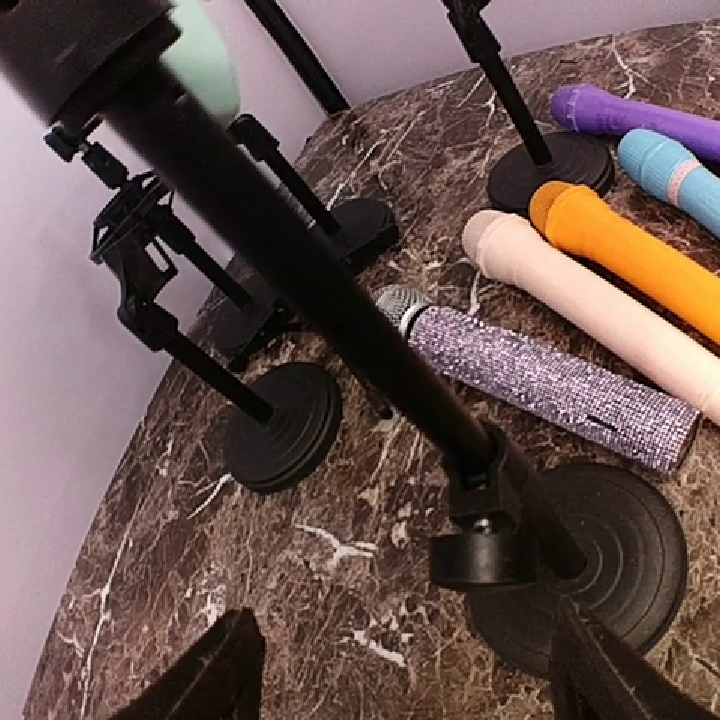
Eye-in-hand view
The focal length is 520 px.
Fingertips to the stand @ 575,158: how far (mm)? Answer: About 391 mm
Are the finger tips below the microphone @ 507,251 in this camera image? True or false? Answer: True
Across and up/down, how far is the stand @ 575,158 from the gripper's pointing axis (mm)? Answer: 144 mm right, 85 mm up
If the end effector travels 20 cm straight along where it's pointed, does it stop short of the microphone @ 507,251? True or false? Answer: True
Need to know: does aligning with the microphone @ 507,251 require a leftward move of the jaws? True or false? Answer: False
